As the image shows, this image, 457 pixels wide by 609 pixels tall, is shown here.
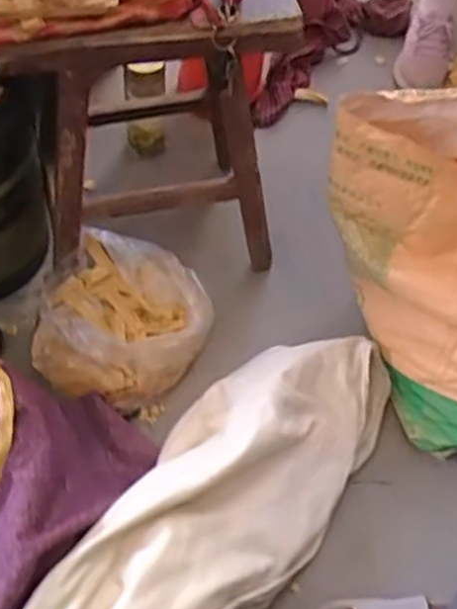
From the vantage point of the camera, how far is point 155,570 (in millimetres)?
748

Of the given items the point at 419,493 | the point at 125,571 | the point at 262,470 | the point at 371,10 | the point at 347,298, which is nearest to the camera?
the point at 125,571

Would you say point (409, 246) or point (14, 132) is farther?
point (409, 246)

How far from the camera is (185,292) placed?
102.8 centimetres

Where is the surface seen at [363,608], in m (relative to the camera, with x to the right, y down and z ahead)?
(0.172, 0.387, 0.840)

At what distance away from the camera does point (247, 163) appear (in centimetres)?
98.1

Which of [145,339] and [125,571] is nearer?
[125,571]

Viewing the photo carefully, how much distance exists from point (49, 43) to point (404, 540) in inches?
31.18

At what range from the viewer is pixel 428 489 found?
981 mm

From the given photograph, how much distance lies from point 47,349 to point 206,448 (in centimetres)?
28.8

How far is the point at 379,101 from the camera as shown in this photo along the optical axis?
88.3 cm

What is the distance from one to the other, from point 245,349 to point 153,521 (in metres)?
0.425

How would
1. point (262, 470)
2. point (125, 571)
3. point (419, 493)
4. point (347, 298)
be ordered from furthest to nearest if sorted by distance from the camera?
point (347, 298) > point (419, 493) > point (262, 470) > point (125, 571)

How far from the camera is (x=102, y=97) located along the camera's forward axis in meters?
1.211

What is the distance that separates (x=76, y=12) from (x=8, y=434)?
0.492 meters

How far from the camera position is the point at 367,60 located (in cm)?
146.0

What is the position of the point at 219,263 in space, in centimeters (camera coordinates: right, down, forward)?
(-1.7, -6.8, 113.6)

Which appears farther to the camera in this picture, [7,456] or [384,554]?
[384,554]

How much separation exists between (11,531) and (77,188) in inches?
17.68

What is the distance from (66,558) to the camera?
736 mm

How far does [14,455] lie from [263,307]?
0.525 meters

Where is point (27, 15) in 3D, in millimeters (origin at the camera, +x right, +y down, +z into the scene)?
(-225, -322, 763)

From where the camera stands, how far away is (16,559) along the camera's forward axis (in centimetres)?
70.5
